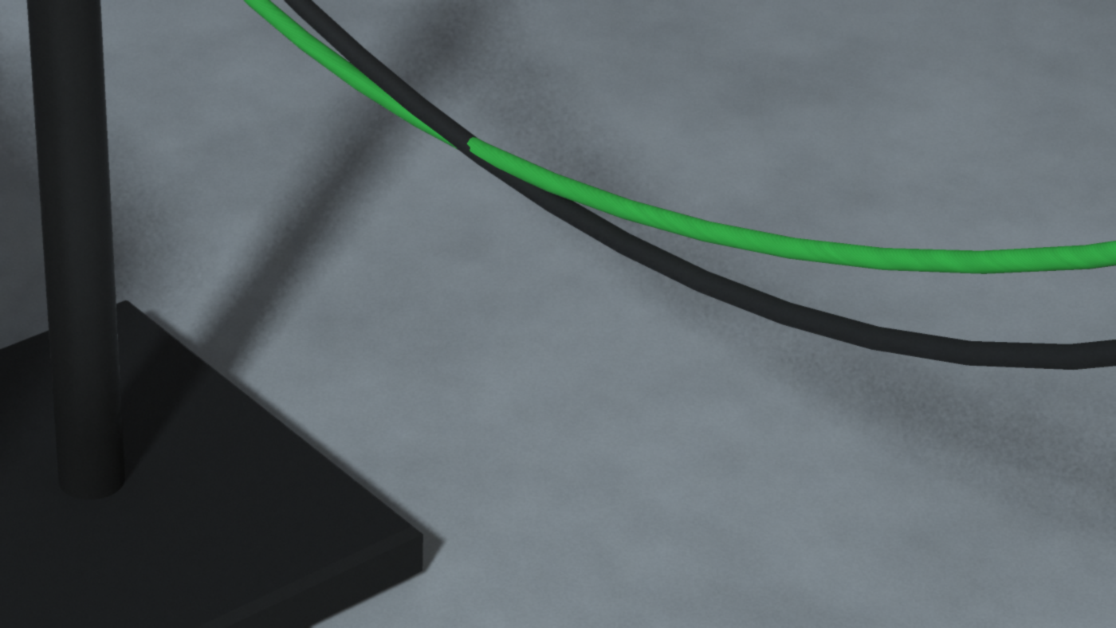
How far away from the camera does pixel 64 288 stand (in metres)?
0.68

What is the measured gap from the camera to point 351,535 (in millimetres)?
706

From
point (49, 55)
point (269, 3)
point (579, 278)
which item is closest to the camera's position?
point (269, 3)

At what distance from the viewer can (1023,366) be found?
450 mm

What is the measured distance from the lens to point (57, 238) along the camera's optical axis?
67.4 centimetres

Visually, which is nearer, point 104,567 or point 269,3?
point 269,3

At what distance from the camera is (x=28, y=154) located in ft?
2.87

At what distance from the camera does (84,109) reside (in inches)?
25.83

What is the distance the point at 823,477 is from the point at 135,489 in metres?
0.17

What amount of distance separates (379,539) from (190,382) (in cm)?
7.9

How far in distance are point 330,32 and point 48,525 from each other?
187 millimetres

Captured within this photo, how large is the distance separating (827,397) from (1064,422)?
61 millimetres

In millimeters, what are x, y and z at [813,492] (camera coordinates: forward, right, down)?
(752, 64, 44)

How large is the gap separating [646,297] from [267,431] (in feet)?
0.43

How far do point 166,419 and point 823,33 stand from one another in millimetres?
301

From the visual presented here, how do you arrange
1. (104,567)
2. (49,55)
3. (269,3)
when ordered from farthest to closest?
(104,567), (49,55), (269,3)

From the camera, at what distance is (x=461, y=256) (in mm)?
837

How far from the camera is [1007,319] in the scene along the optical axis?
32.30 inches

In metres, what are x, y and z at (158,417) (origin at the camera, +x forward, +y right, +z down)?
(0.742, -0.098, 0.025)

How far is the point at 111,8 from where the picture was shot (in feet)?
3.11

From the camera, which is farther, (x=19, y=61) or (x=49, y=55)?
(x=19, y=61)

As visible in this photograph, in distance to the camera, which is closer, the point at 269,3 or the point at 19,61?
the point at 269,3

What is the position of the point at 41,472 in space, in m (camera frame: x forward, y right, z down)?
(0.721, -0.123, 0.038)
